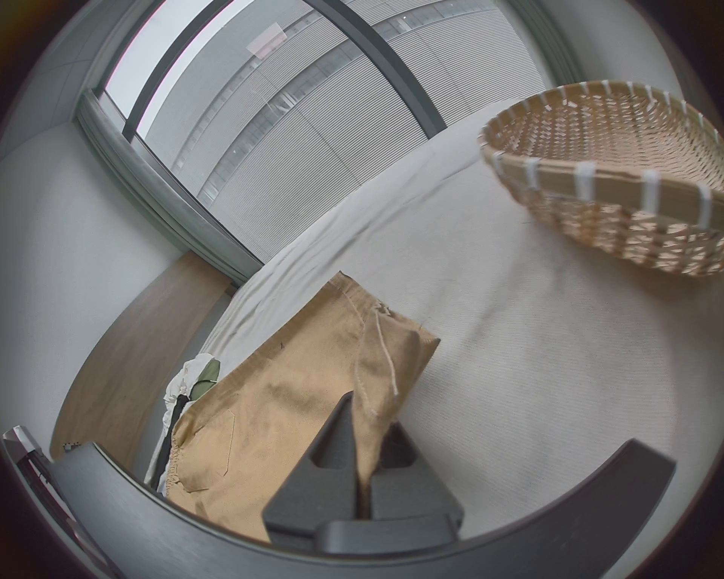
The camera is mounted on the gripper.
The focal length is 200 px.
i need the depth for the spot at pixel (275,361)
a: 38.1 cm
b: 64.3 cm
c: 13.4 cm
d: 22.6 cm
Answer: d: 22.6 cm
i need the depth for the spot at pixel (469,300)
a: 7.1 cm
b: 13.7 cm
c: 26.6 cm
d: 51.5 cm
Answer: b: 13.7 cm
i need the depth for the spot at pixel (444,416)
a: 9.7 cm
b: 2.6 cm
c: 5.0 cm
Answer: a: 9.7 cm
i need the depth for the spot at pixel (243,333)
a: 13.7 cm
b: 7.2 cm
c: 26.0 cm
d: 49.2 cm
Answer: d: 49.2 cm
i need the depth for the spot at pixel (286,231)
a: 82.4 cm
b: 120.2 cm
Answer: b: 120.2 cm
i need the depth for the spot at pixel (487,352)
a: 19.8 cm
b: 10.4 cm
c: 5.5 cm
Answer: b: 10.4 cm
the spot at pixel (428,313) further than 30 cm from cam
a: Yes
b: No
Answer: b: No
